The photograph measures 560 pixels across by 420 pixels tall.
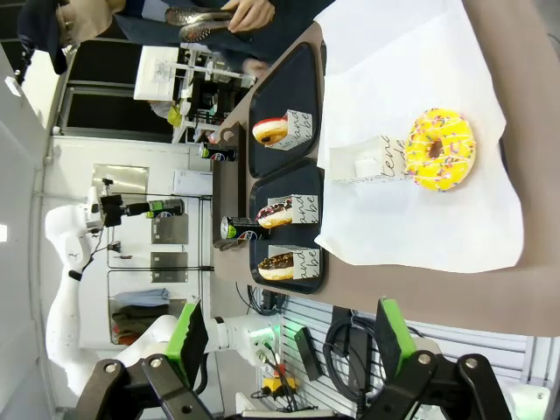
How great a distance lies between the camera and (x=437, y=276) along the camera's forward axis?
356 millimetres

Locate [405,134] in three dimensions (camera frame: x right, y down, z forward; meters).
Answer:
(0.164, -0.107, 0.384)

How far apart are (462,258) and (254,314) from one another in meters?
0.890

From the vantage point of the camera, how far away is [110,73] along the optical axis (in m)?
4.235

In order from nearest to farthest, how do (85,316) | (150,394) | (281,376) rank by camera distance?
(150,394) → (281,376) → (85,316)

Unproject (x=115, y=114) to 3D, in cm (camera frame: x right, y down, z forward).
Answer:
(-259.8, -160.2, 432.2)

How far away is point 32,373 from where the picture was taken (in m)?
2.959

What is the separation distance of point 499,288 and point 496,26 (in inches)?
11.84

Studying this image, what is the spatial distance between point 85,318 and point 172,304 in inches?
56.09

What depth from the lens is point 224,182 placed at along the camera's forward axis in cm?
111.2

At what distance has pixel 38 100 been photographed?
133.46 inches

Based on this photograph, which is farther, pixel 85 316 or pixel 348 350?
pixel 85 316

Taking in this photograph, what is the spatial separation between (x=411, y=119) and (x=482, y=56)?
0.432 feet

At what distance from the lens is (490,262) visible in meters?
0.274

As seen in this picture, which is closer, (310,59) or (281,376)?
(310,59)

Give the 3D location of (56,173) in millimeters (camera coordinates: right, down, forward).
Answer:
(-3402, -647, 3928)

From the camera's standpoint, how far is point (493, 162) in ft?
0.881

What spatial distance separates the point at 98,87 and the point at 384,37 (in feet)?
16.959

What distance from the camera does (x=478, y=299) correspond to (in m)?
0.300

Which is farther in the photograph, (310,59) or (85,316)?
(85,316)

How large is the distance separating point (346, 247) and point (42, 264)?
195.42 inches

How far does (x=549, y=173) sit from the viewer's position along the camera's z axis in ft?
0.746

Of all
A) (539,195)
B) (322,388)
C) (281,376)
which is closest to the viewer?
(539,195)
